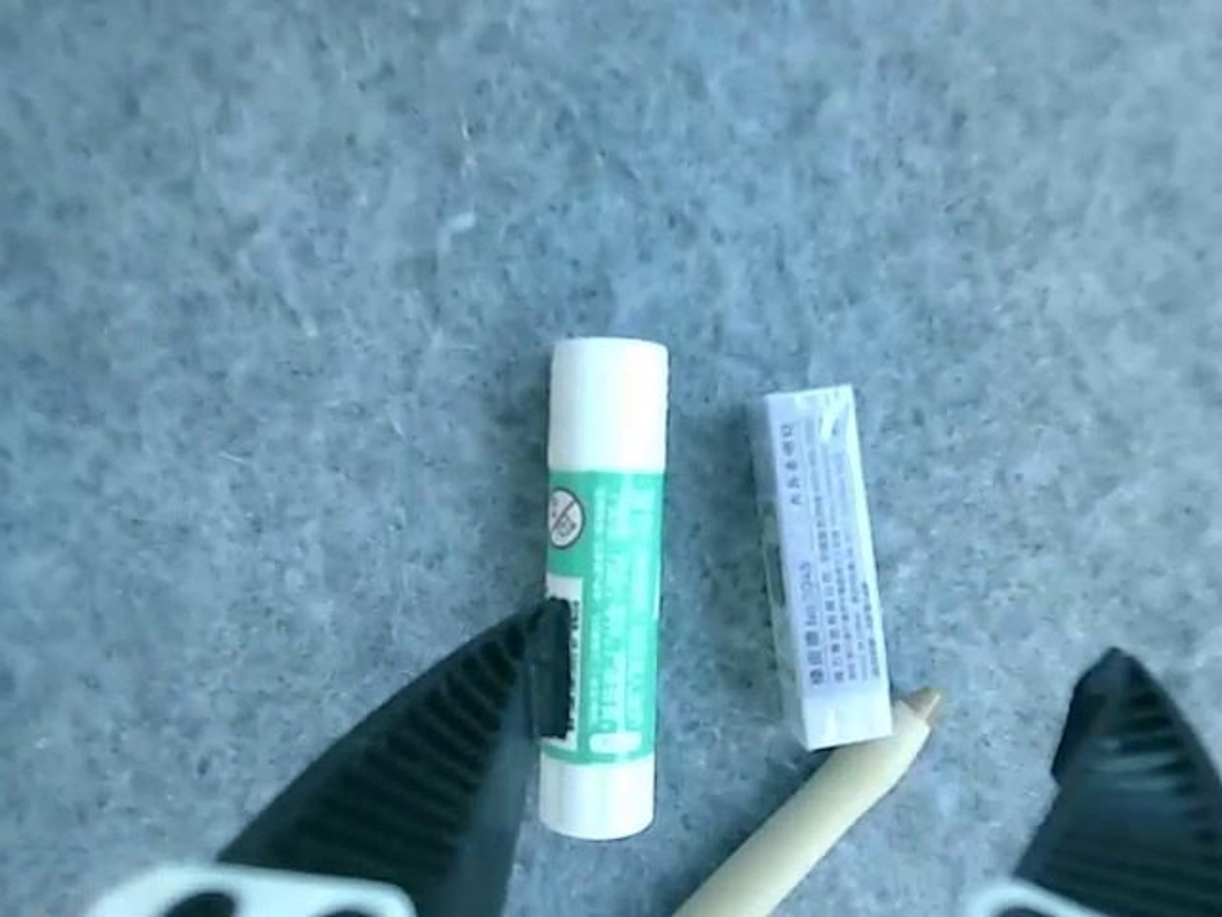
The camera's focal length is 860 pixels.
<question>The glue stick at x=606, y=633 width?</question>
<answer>about 1.9cm</answer>
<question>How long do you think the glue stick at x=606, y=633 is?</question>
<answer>about 8.1cm</answer>
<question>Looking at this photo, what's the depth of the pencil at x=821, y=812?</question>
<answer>about 15.1cm</answer>
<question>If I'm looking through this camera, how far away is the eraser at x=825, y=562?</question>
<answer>about 14.3cm</answer>
